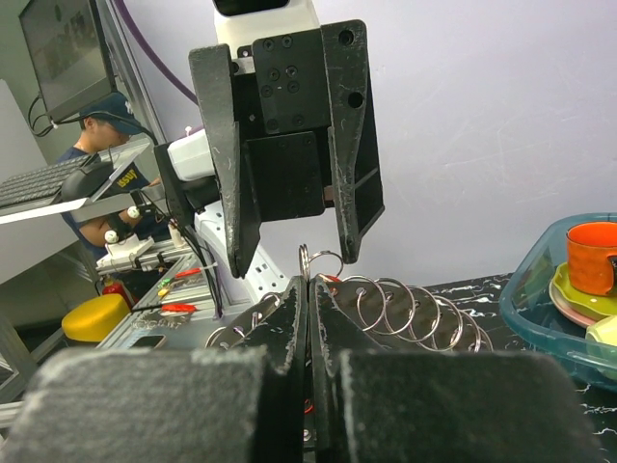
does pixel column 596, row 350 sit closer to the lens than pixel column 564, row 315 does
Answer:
yes
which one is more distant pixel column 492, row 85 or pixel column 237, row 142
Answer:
Pixel column 492, row 85 lies farther out.
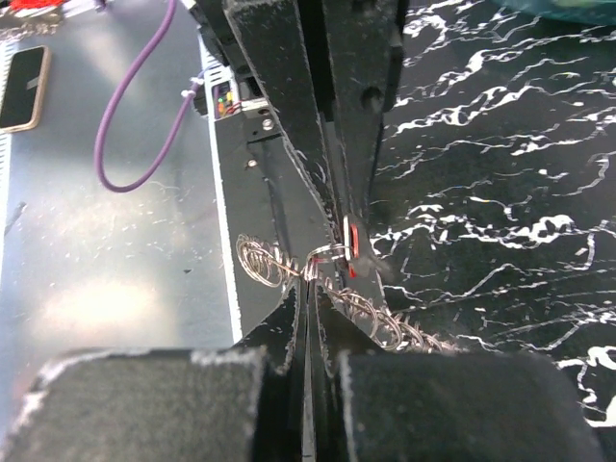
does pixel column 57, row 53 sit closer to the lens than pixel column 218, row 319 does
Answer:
no
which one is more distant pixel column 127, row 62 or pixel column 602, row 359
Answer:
Pixel column 127, row 62 lies farther out.
